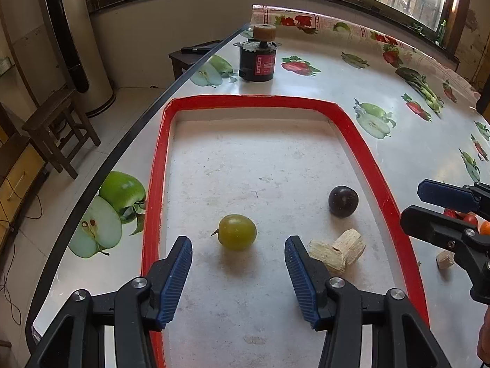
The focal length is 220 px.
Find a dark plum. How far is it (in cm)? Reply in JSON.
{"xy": [343, 201], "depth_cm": 16.5}
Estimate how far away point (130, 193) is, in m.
0.183
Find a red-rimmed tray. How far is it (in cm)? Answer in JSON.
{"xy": [154, 179], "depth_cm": 15.8}
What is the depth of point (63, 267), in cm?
13.2
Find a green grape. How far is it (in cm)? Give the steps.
Position in the image: (237, 231)
Edge pixels: (218, 225), (254, 240)
Span in pixels = sqrt((254 - 218)**2 + (240 - 225)**2) = 39 px
Physical span ~ 2.8 cm
Depth = focal length * physical span / span in pixels = 220 * 2.8 / 39 = 15.8 cm
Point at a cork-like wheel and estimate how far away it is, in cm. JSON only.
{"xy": [264, 32], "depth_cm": 25.1}
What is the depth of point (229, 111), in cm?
23.7
